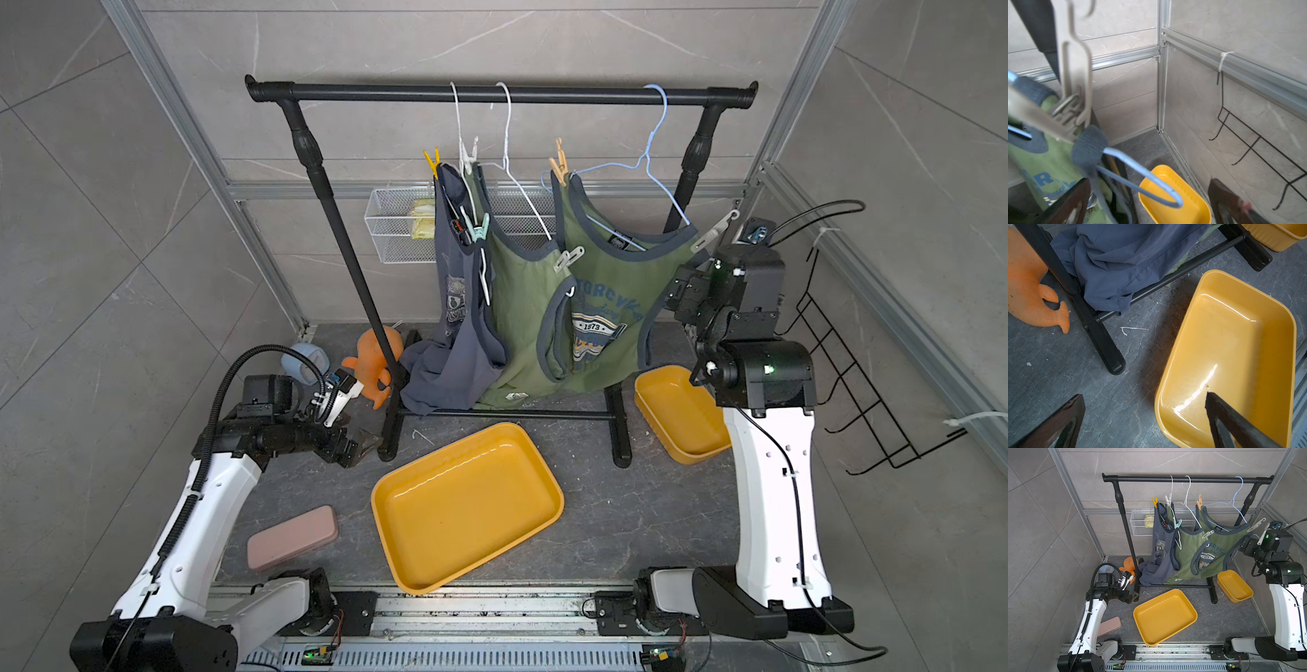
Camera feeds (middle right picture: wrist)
horizontal and vertical fingertip correction for the orange toy whale seen at [1013, 278] (cm; use signs: + is right and up): [-24.4, +6.4]
approach-axis distance from the gripper tips to the orange toy whale seen at [1013, 278] (cm): 18.8
